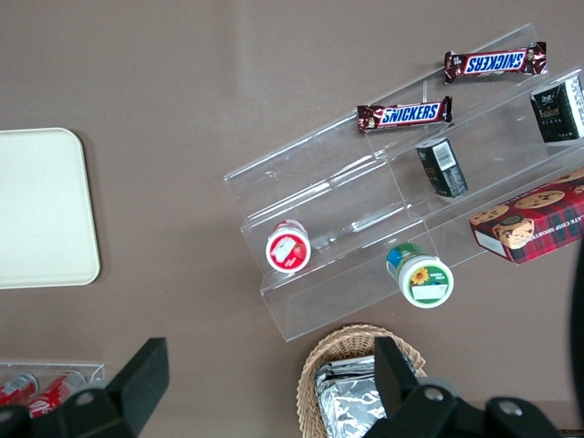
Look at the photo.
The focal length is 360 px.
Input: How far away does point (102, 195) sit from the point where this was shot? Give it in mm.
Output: About 572 mm.
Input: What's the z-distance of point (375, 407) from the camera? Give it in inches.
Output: About 20.9 in.
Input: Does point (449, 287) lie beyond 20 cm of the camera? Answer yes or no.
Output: yes
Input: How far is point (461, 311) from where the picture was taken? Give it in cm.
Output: Maybe 59.8 cm.
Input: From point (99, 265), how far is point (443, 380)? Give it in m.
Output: Roughly 0.620 m in a straight line.
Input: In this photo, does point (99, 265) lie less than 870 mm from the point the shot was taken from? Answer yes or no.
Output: yes
